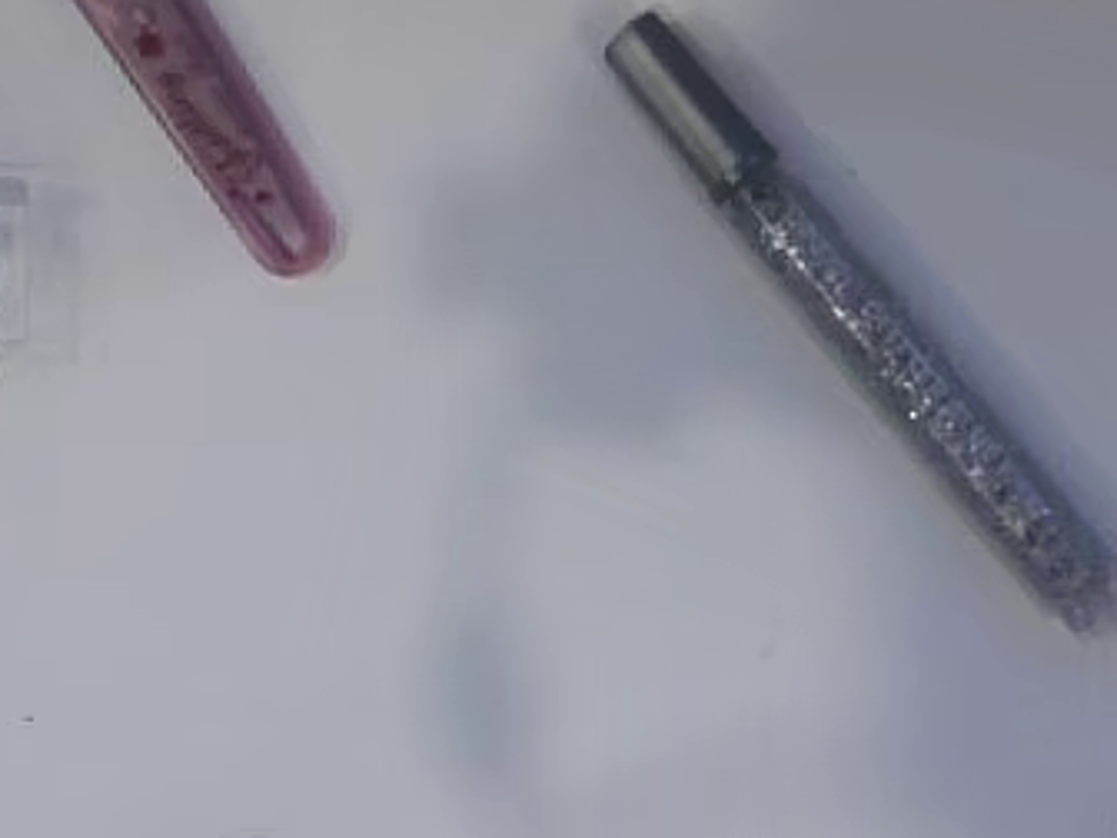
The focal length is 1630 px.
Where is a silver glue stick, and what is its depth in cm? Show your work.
Pixel: (882, 330)
Edge pixels: (620, 30), (1115, 622)
Apparent size = sqrt((1115 - 620)^2 + (622 - 30)^2) = 772 px
Real size: about 13.1 cm
Distance = focal length * real size / apparent size = 1630 * 13.1 / 772 = 27.7 cm
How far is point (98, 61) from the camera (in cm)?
29.0
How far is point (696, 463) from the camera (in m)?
0.288
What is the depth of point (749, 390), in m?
0.287
